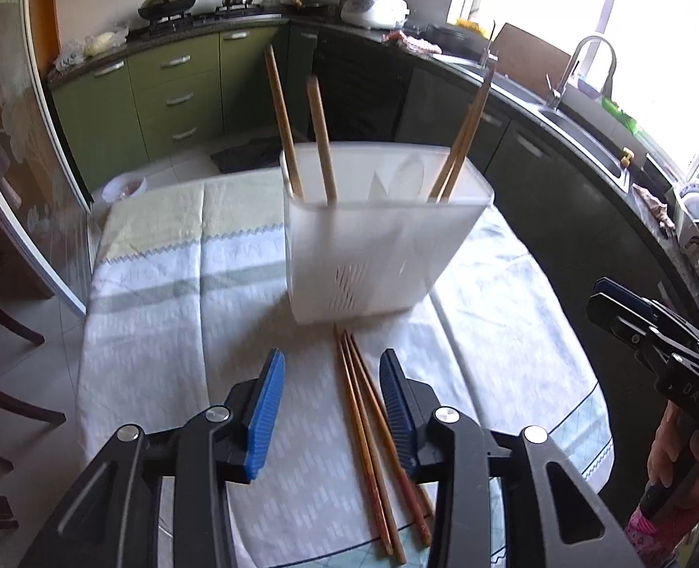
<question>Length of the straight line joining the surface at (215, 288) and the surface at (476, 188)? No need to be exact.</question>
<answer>approx 26 centimetres</answer>
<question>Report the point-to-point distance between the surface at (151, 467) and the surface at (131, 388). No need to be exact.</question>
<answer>Around 23 centimetres, point to point.</answer>
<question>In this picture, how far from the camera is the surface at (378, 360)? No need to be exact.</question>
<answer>Roughly 28 centimetres from the viewpoint.</answer>
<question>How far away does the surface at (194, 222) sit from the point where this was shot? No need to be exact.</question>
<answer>Somewhere near 34 centimetres.</answer>
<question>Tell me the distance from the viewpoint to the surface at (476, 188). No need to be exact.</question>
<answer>About 21 centimetres.</answer>
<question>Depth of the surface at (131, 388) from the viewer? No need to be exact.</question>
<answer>Approximately 22 centimetres.</answer>
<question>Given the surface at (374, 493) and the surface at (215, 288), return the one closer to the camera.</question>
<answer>The nearer one is the surface at (374, 493).</answer>
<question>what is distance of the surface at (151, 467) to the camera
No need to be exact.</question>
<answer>Estimated at 6 centimetres.</answer>
